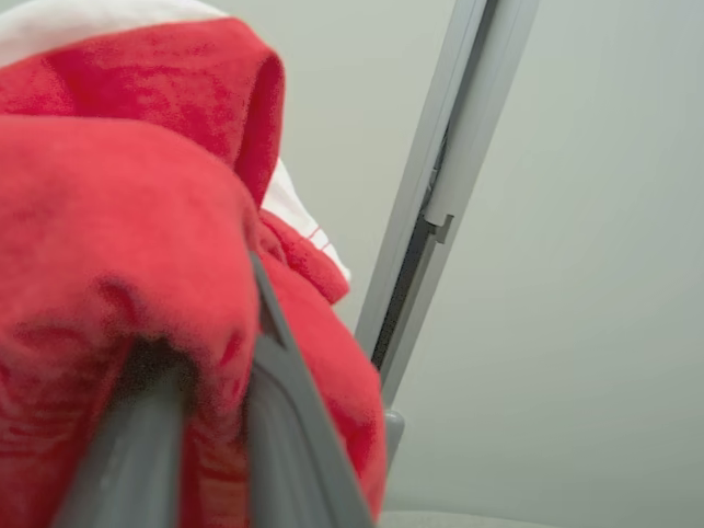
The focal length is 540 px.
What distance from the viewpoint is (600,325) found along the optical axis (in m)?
0.72

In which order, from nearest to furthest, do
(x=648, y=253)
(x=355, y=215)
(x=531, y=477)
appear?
(x=355, y=215)
(x=648, y=253)
(x=531, y=477)

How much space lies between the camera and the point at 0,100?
9.4 centimetres

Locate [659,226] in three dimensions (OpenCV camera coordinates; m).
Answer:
(0.333, -0.043, 0.676)

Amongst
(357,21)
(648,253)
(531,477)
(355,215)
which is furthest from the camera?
(531,477)

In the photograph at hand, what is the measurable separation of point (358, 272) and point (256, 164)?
0.51 m

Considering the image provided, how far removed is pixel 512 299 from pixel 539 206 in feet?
0.37

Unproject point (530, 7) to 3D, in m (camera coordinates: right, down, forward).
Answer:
(0.171, -0.251, 0.559)

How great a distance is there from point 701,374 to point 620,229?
0.24 m

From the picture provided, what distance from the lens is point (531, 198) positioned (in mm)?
638

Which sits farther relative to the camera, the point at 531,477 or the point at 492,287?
the point at 531,477

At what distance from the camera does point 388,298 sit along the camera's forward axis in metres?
0.66

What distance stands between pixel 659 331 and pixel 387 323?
1.061 feet

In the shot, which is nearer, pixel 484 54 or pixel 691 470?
pixel 484 54

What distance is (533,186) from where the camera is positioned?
63.3 centimetres

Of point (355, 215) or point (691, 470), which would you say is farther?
point (691, 470)

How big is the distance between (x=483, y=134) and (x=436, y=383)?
12.17 inches

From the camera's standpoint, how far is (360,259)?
0.63 m

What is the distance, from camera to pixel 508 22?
0.56 meters

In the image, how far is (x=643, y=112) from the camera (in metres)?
0.62

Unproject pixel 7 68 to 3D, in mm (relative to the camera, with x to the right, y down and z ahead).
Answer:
(-69, -40, 94)

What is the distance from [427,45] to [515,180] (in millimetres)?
175

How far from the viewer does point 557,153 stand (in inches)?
24.52
